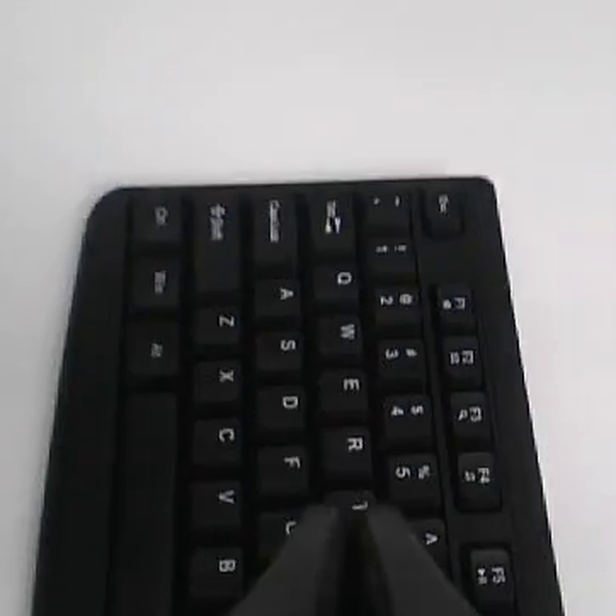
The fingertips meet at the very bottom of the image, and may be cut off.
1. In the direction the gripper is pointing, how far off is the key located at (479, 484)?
Around 4.5 inches to go.
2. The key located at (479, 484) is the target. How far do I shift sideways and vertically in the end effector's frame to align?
It's 1.6 inches to the right and 1.6 inches down.
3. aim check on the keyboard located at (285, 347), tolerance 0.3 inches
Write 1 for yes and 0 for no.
0
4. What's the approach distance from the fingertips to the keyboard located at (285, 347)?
The keyboard located at (285, 347) is 5.7 inches ahead.
